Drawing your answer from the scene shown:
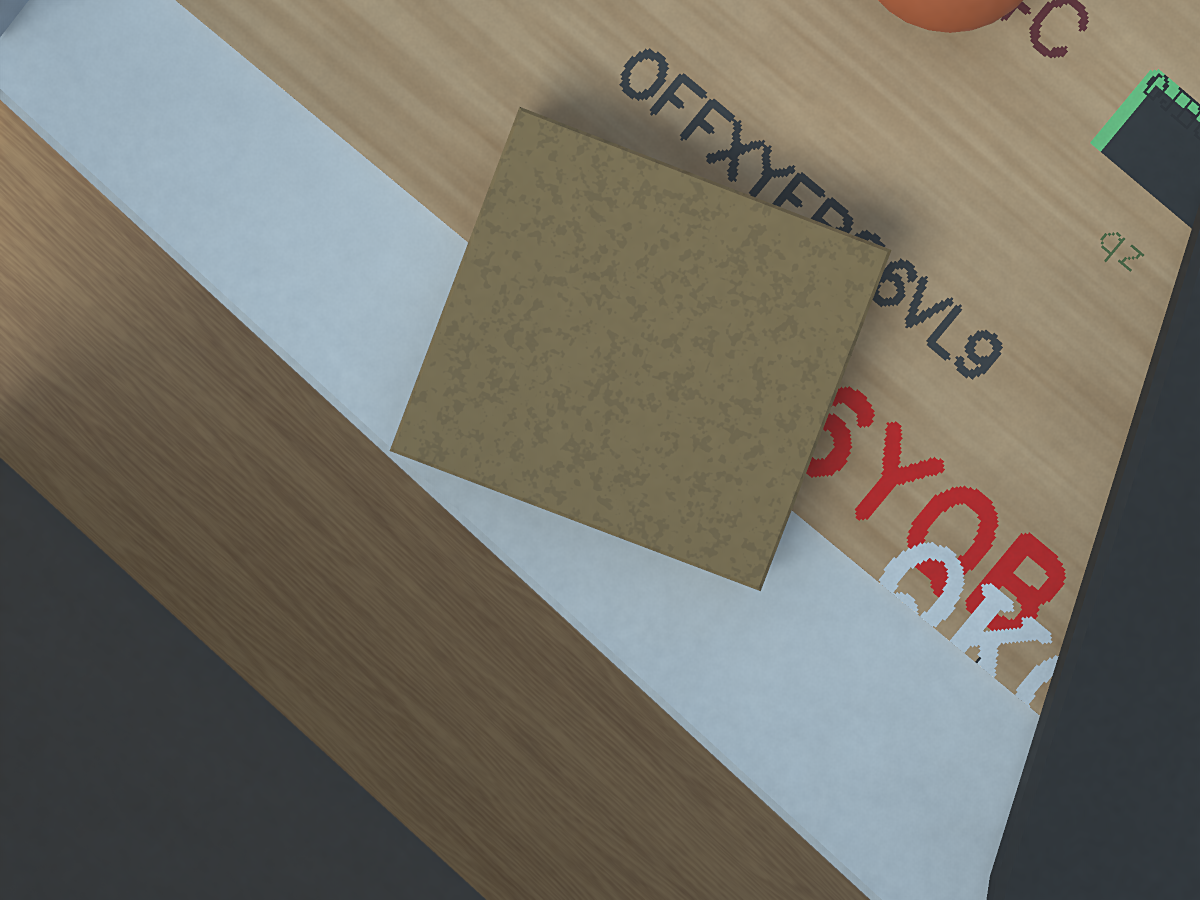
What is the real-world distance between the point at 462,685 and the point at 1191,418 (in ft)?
2.944

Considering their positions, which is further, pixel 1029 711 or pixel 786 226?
pixel 1029 711

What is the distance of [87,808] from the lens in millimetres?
869

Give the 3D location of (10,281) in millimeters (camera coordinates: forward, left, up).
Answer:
(1263, 394, 113)

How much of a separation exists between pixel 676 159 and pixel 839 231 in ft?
0.150

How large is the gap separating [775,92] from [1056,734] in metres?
0.159

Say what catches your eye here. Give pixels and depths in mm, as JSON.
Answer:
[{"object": "box", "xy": [640, 349], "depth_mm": 407}]

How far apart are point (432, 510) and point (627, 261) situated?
2.883 feet

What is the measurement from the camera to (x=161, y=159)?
430mm

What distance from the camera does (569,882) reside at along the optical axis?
4.212 ft

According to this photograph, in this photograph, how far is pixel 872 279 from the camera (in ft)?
1.338

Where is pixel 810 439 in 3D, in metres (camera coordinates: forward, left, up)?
(0.409, -0.045, 0.002)

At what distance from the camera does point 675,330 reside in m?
0.407

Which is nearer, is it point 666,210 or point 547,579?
point 666,210

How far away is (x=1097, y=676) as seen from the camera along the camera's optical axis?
427 millimetres

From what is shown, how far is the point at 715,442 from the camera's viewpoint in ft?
1.339

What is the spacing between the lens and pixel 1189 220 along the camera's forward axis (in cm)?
43.4

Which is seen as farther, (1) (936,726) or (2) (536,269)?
(1) (936,726)
